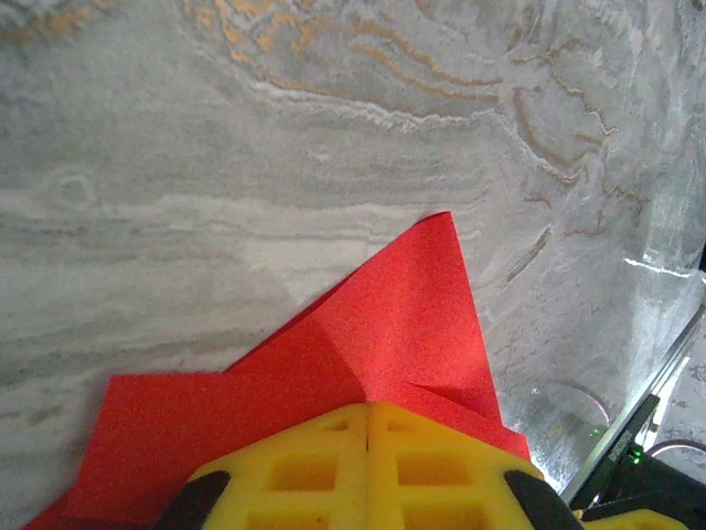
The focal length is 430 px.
Need depth of the paper near <408, 320> from the camera.

Roughly 91 mm from the viewpoint.

how far between the surface at <185, 250> and the paper near <408, 320>

I'd say 51 mm.

Work out how far the surface at <548, 136> is from the camera's viewpoint.

Depth: 112 mm.

How far do you reckon the surface at <459, 474> is from the surface at <325, 310>?

34 mm

Give the depth of the surface at <280, 356> relative to the camera.

It's roughly 72 mm from the lens.

Estimate the camera's range to the surface at <619, 298>.

Close to 219 mm.

